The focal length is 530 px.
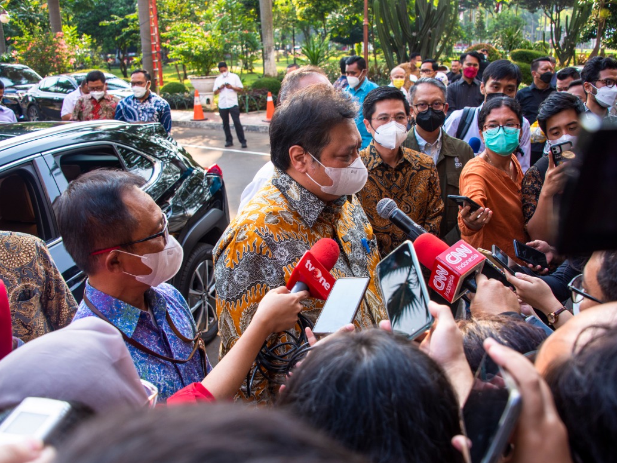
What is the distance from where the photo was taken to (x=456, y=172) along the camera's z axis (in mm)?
3807

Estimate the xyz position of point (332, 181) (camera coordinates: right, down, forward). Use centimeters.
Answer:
(10, -20, 216)

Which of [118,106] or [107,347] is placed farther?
[118,106]

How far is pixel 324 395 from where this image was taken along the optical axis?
0.87m

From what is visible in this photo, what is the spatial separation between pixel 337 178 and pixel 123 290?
923 mm

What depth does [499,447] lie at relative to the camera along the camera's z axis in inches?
27.9

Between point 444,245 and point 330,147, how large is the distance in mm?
677

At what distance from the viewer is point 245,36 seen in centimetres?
2876

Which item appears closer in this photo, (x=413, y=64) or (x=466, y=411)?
(x=466, y=411)

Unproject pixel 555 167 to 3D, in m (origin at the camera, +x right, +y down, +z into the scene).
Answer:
(1.34, -0.35, 2.85)

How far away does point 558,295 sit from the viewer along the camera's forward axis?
2499 millimetres

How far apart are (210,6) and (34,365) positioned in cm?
2963

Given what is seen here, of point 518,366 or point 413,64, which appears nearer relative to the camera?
point 518,366

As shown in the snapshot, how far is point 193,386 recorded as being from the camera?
4.88ft

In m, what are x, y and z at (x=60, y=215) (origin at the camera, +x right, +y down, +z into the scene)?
(-0.86, -0.06, 1.89)

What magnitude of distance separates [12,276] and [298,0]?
26069mm

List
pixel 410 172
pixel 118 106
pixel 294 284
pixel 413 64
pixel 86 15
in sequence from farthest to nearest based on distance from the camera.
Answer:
pixel 86 15 > pixel 413 64 > pixel 118 106 > pixel 410 172 > pixel 294 284

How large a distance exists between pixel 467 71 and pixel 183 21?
74.6 feet

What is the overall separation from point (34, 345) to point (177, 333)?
3.60ft

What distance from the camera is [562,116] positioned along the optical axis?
333 centimetres

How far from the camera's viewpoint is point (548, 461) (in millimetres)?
758

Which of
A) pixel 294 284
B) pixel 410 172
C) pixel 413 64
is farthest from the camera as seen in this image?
pixel 413 64

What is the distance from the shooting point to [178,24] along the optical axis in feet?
75.3
